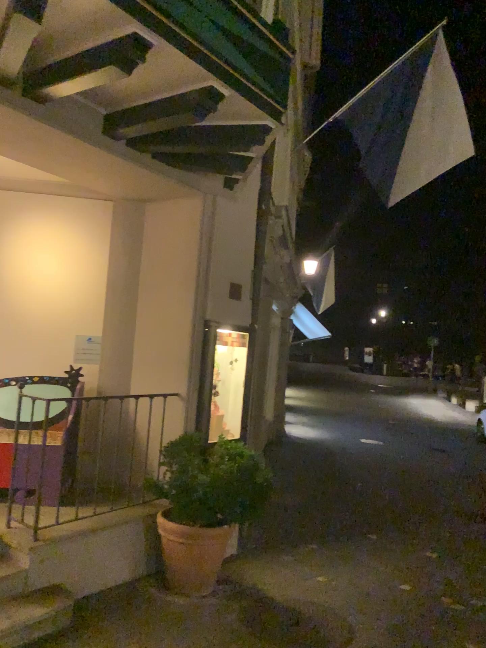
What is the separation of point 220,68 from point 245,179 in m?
1.79

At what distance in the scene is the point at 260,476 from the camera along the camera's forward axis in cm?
373

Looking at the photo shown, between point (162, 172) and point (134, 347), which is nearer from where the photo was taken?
point (162, 172)

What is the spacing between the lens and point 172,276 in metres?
4.43

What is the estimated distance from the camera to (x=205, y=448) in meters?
3.93

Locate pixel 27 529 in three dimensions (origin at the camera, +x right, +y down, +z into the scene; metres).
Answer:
(-1.34, 1.33, 3.38)

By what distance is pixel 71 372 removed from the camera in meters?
4.59

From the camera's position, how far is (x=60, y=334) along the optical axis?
4773 millimetres

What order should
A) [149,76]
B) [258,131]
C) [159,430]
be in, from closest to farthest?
[149,76] < [258,131] < [159,430]

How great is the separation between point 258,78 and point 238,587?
337 cm

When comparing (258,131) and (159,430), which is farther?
(159,430)

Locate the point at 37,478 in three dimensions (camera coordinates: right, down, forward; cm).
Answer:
(-151, 119, 399)

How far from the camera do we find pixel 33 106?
301cm

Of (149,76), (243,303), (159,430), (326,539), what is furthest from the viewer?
(326,539)

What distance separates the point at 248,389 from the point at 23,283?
220cm

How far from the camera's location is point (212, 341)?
4.36m

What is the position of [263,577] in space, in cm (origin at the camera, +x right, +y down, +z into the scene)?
(16, 194, 402)

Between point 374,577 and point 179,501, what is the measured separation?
183 cm

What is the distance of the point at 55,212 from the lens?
4.79 meters

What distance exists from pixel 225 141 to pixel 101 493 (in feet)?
9.46

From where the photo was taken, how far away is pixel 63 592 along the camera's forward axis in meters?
3.21

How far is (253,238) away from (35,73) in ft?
7.73

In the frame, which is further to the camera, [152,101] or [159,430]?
[159,430]
